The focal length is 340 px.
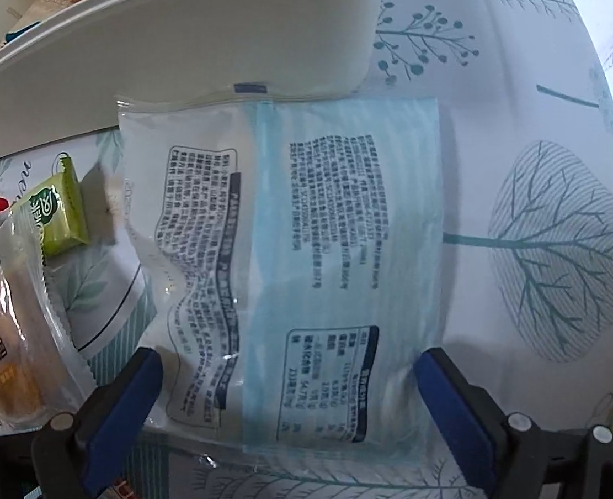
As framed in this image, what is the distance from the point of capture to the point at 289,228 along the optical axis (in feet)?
0.311

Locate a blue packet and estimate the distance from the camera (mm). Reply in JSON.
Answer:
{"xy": [305, 241], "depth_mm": 93}

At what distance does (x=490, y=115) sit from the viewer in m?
0.128

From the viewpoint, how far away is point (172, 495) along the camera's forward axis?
0.420ft

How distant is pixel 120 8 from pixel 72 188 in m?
0.104

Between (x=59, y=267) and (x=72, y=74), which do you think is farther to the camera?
(x=59, y=267)

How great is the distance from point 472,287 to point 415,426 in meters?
0.058

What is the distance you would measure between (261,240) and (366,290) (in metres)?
0.033

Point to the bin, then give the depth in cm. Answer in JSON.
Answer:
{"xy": [179, 42], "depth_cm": 8.3}

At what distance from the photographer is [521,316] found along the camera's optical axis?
0.118 m

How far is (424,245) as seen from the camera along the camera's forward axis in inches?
4.28

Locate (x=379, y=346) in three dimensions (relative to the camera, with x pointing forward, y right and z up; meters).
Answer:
(0.097, 0.022, -0.029)

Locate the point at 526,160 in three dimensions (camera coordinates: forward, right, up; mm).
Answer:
(124, 98, 40)

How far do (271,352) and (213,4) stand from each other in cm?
9.4

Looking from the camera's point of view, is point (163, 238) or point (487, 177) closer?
point (163, 238)

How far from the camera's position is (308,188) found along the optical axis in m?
0.103

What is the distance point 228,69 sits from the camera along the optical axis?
0.340ft

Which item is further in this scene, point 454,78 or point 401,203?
point 454,78

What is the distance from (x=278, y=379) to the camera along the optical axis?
8.9 centimetres
